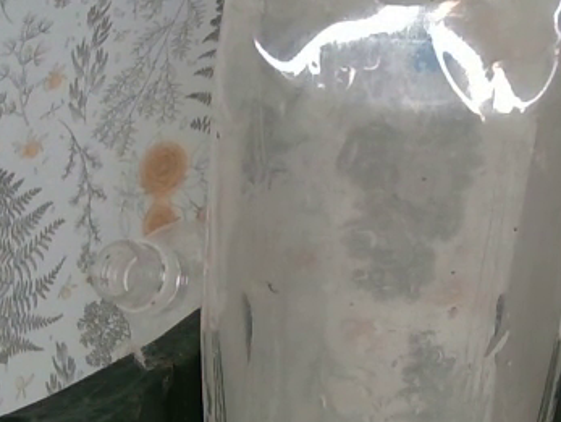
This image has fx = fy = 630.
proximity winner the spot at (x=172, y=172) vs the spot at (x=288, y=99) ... The spot at (x=288, y=99)
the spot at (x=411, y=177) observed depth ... 0.07 m
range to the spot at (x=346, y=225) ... 0.08 m
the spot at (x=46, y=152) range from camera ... 0.53 m
